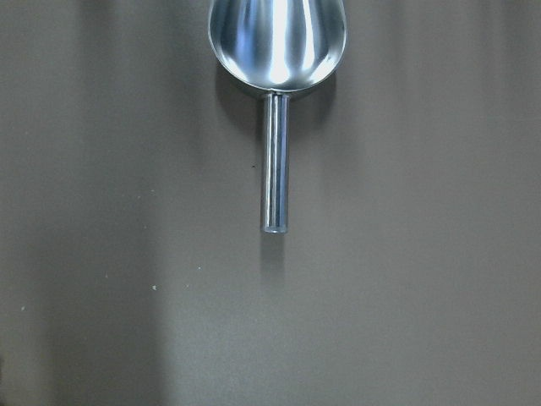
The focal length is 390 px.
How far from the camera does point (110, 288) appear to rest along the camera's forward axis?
0.978ft

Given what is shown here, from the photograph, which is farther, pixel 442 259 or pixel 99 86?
pixel 442 259

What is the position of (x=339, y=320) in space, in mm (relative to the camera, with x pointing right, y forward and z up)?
(55, 318, -96)

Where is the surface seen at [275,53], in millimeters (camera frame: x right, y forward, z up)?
(3, 289, 109)

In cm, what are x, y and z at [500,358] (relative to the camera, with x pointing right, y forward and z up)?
(19.6, 33.3, -13.4)

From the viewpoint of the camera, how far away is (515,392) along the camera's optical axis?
0.34 m

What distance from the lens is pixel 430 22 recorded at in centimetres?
32.2

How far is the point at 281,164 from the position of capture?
0.26m

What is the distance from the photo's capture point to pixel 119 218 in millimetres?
298

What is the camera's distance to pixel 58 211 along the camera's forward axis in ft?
0.96

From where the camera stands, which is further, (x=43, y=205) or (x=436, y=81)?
(x=436, y=81)

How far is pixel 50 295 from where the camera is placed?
0.29m

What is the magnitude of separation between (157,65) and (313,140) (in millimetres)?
134

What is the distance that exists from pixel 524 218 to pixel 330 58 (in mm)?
217

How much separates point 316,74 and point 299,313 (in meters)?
0.18

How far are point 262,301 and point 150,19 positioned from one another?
235 mm

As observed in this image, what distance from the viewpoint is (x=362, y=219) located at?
319 mm

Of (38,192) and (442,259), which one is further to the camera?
(442,259)

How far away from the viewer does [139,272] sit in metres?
0.30

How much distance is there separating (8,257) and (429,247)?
33.0 cm

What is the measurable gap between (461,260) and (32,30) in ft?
1.26
